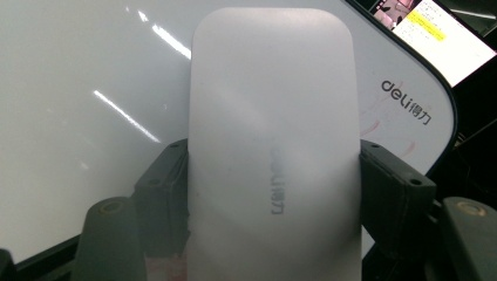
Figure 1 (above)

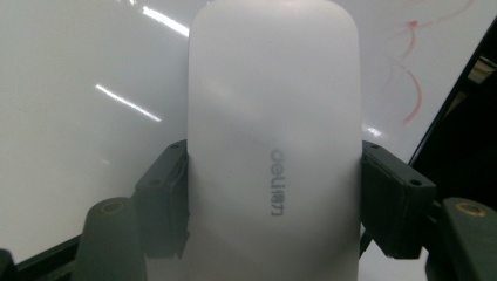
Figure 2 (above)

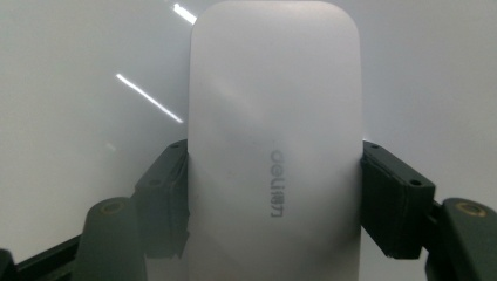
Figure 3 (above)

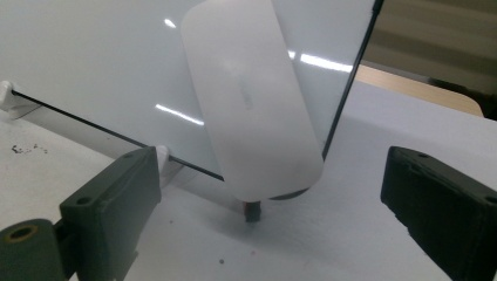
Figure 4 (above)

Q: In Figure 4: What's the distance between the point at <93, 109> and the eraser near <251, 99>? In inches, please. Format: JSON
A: {"result_in": 5.6}
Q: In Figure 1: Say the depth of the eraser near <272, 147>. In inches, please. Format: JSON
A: {"result_in": 3.3}
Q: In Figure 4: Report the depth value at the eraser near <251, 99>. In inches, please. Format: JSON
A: {"result_in": 6.1}
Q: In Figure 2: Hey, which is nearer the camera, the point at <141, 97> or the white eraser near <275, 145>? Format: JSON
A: {"result": "white eraser near <275, 145>"}
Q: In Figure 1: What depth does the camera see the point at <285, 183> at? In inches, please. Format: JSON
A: {"result_in": 3.3}
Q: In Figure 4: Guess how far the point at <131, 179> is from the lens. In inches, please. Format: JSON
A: {"result_in": 2.9}
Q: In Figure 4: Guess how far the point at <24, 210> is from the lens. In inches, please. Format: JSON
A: {"result_in": 7.2}
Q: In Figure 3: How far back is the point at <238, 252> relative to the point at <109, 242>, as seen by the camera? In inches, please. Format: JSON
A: {"result_in": 1.2}
